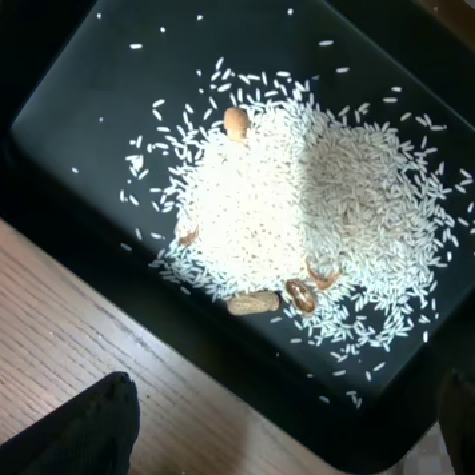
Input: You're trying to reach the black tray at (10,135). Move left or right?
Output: left
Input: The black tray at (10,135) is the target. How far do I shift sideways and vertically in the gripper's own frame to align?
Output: left 14.5 centimeters, up 2.2 centimeters
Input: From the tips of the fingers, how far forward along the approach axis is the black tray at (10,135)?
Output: about 15.7 centimeters
